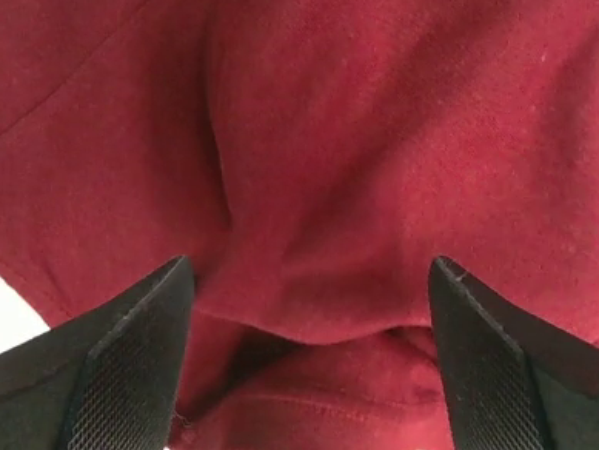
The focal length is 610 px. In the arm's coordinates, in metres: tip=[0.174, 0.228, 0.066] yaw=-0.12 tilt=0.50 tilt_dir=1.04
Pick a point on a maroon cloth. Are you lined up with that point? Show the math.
Maroon cloth: pixel (311, 54)
Spot straight below the gripper: (295, 235)
Error right in the image ≈ 0.006 m
Error up in the image ≈ 0.047 m
Image right, in the arm's axes = (cos(yaw), sin(yaw)) = (cos(-0.12), sin(-0.12)) = (0.993, -0.120)
Image up, in the arm's axes = (-sin(yaw), cos(yaw)) = (0.120, 0.993)
Move = error right · image right + error up · image up = 0.006 · (0.993, -0.120) + 0.047 · (0.120, 0.993) = (0.012, 0.046) m
Goal = tip + move = (0.174, 0.228) + (0.012, 0.046) = (0.186, 0.274) m
Distance to move = √(0.012² + 0.046²) = 0.048 m
Lined up (within 0.02 m)? 0.048 ≥ 0.02, so no
